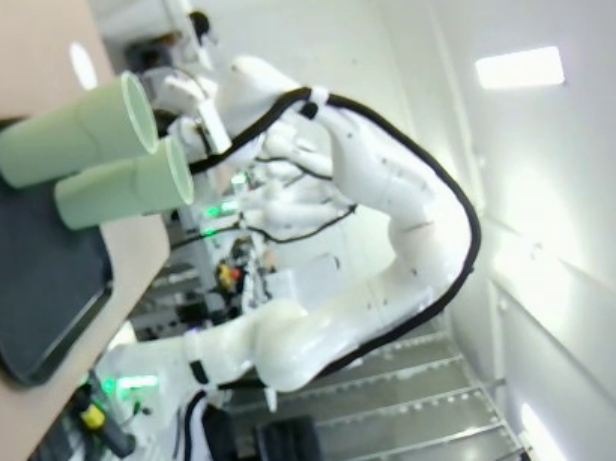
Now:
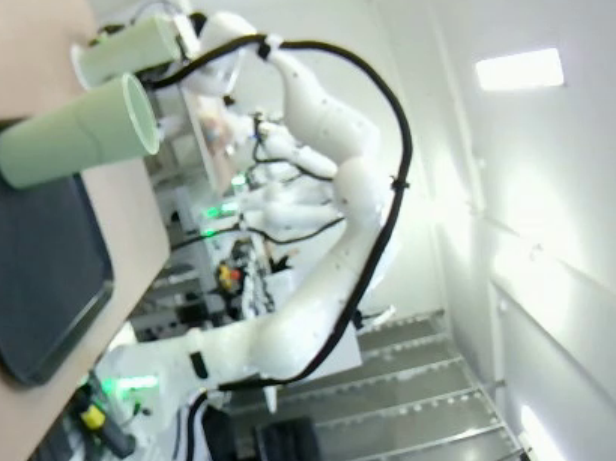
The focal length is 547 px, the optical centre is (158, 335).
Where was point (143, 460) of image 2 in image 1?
[143, 459]
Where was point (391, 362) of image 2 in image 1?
[391, 361]
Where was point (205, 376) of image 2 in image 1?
[204, 375]
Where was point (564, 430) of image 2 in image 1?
[564, 428]
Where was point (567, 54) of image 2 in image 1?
[567, 53]
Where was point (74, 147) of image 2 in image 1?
[73, 146]
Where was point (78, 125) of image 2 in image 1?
[77, 124]
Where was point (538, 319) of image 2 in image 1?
[538, 317]
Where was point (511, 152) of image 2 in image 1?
[511, 150]
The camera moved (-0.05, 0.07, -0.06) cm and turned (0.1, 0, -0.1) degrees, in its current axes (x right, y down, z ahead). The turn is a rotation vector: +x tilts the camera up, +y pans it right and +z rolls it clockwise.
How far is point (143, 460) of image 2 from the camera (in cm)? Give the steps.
Same point in image 1: (143, 459)
Lens distortion: small
Corrected for the turn = (143, 459) rotated by (-0.1, 0, 0.1) degrees = (143, 460)
Parallax in x = 143 - 143 = 0 px, too small to triangulate
Depth ≈ 112.8 cm
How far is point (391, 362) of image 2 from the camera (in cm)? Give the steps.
Same point in image 1: (391, 361)
Lens distortion: too large to triangulate
Depth ≈ 478.5 cm
